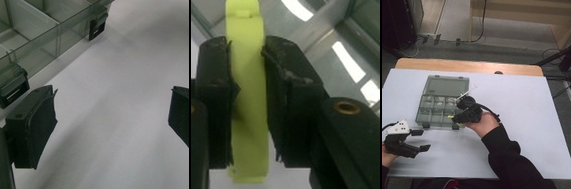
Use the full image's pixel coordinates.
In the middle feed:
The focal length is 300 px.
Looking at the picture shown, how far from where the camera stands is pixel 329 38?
0.572 ft

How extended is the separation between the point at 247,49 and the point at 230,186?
0.10 m

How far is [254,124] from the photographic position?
0.09 metres

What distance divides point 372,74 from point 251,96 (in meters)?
0.10

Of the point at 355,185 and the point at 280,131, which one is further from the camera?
the point at 280,131

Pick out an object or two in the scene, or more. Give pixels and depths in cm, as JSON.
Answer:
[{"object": "yellow-green clip", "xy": [248, 52], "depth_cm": 9.1}]

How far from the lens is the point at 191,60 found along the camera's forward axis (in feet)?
0.58

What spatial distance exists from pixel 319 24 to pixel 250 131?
0.08 m

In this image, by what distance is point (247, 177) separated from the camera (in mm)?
96

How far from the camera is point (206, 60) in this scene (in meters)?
0.08

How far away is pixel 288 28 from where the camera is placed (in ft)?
0.58

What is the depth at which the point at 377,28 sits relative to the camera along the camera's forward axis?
0.510 ft

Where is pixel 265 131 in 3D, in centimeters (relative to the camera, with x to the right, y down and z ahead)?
(-0.6, 1.1, 9.4)

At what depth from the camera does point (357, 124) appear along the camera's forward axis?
0.236ft

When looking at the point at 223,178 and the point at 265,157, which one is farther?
the point at 223,178

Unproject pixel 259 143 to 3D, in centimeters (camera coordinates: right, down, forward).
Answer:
(-0.8, 1.5, 9.4)

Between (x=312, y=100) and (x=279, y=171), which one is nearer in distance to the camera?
(x=312, y=100)

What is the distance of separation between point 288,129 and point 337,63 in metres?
0.10
